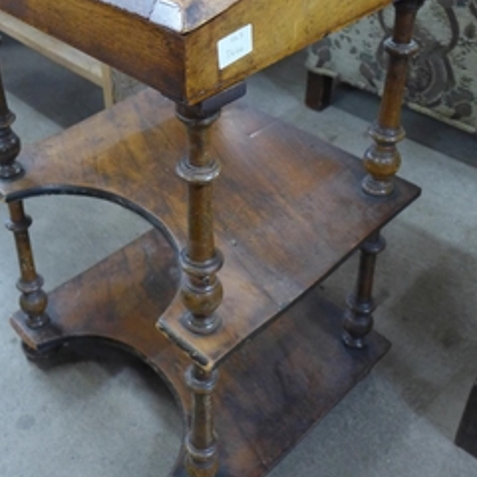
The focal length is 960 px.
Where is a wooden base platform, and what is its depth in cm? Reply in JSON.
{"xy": [245, 382], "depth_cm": 135.0}
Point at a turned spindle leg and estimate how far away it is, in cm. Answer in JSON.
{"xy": [199, 293], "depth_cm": 101.3}
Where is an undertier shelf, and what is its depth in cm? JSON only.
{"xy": [253, 205], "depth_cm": 120.3}
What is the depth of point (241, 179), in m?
1.251
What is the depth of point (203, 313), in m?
1.022
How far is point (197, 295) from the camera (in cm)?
101.4
